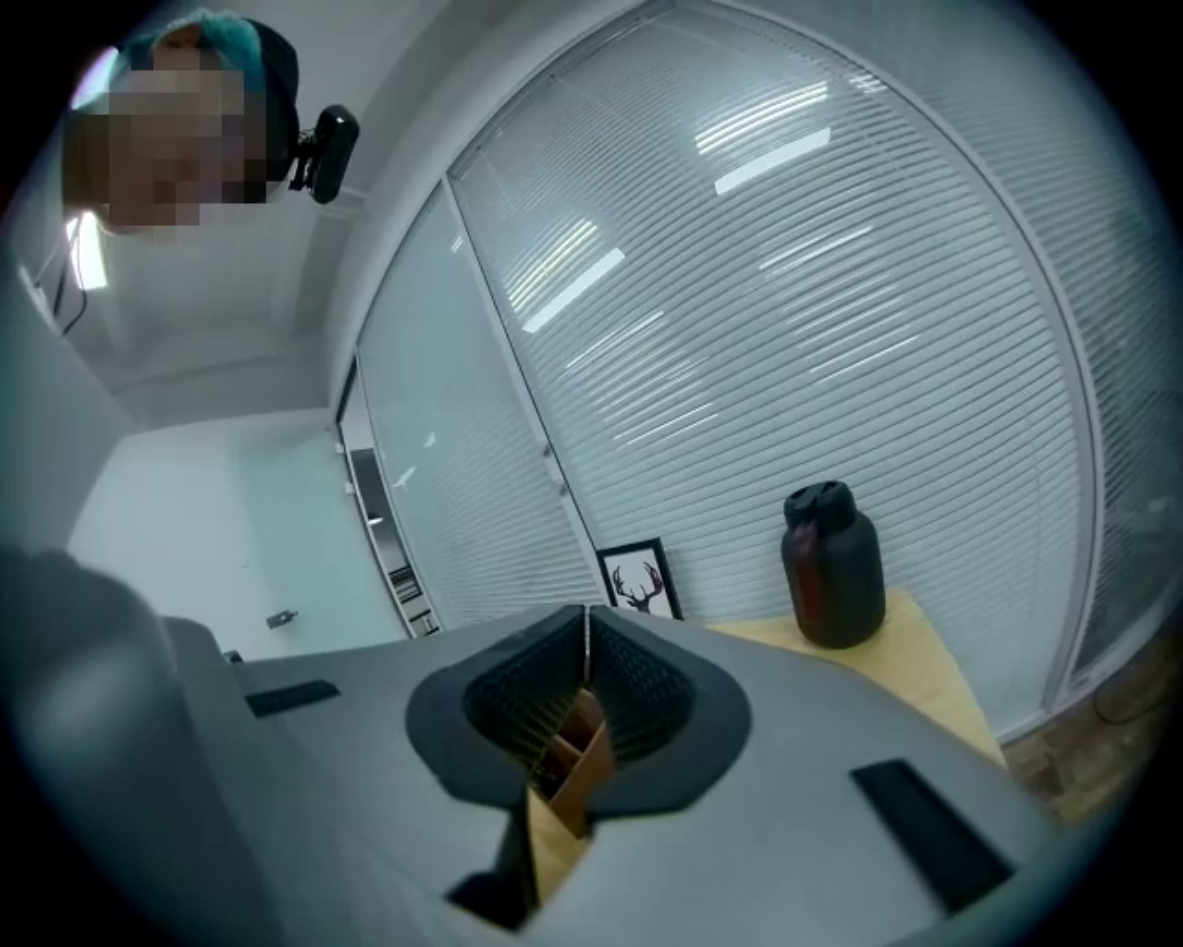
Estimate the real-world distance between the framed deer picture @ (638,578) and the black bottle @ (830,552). 351 mm
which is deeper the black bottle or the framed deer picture the framed deer picture
